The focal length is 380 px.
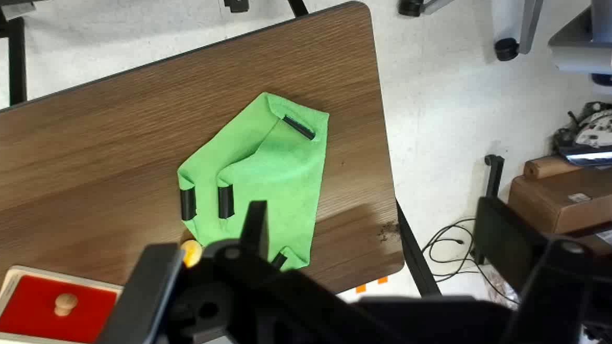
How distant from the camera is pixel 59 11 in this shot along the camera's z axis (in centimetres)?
95.8

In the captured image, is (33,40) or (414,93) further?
(414,93)

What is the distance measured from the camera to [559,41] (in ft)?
2.444

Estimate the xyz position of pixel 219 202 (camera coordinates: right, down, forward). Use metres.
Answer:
(-0.113, 0.040, 0.498)

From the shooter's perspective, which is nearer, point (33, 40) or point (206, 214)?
point (206, 214)

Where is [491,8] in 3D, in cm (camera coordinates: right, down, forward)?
(58.2, -51.4, 119.3)

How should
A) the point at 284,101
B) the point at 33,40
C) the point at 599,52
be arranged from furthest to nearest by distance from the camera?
the point at 33,40 → the point at 599,52 → the point at 284,101

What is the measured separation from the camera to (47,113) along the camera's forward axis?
412 mm

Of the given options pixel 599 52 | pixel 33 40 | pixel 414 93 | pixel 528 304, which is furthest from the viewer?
pixel 414 93

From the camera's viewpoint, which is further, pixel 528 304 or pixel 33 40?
pixel 33 40

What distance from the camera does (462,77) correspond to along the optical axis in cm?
129.5

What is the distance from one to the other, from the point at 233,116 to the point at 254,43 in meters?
0.088

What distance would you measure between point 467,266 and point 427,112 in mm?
844

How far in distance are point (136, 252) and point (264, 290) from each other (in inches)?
19.21

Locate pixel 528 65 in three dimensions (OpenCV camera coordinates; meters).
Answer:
(0.772, -0.369, 1.321)

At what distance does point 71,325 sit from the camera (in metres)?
0.467

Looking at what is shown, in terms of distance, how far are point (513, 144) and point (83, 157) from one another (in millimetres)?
1479

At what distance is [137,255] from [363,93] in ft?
1.219

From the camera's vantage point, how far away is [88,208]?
47.5 centimetres

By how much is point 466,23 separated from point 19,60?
48.15 inches

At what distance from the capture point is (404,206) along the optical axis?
1517 millimetres

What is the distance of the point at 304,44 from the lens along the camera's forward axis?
0.430 m

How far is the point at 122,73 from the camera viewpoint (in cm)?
41.3
